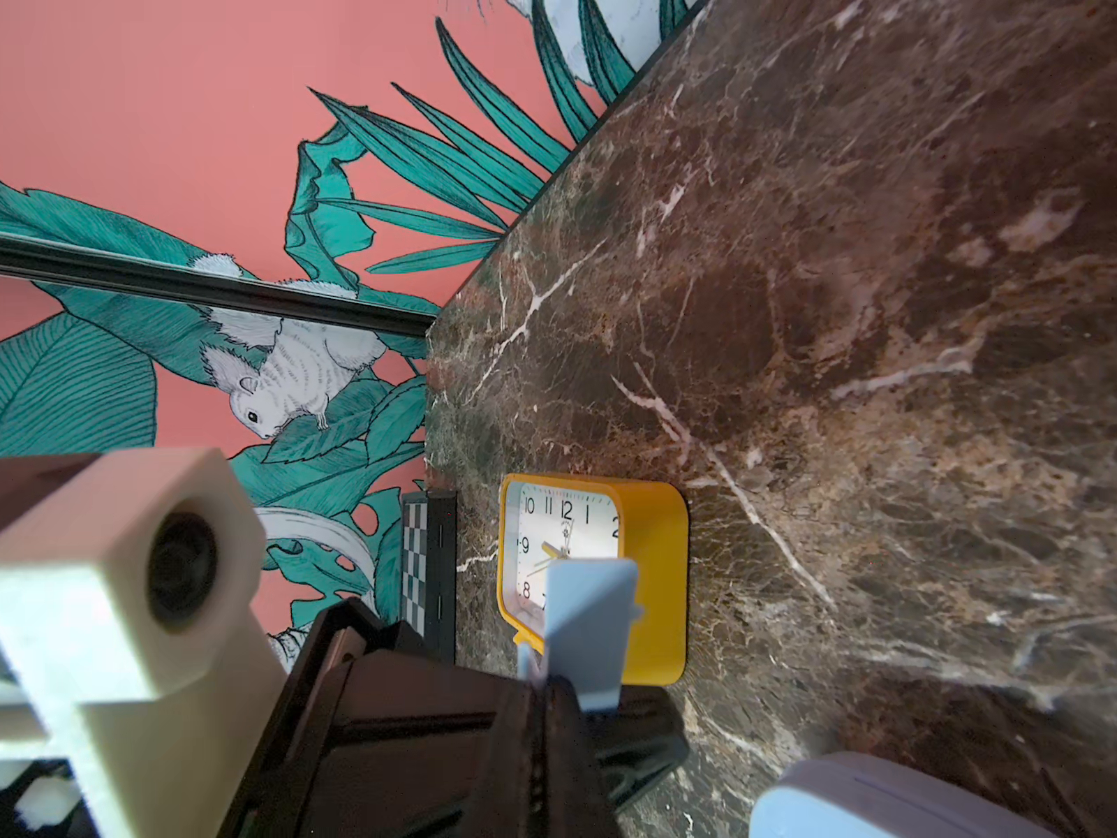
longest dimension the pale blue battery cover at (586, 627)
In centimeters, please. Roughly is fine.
3 centimeters
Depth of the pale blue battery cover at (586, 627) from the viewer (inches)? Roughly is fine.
4 inches
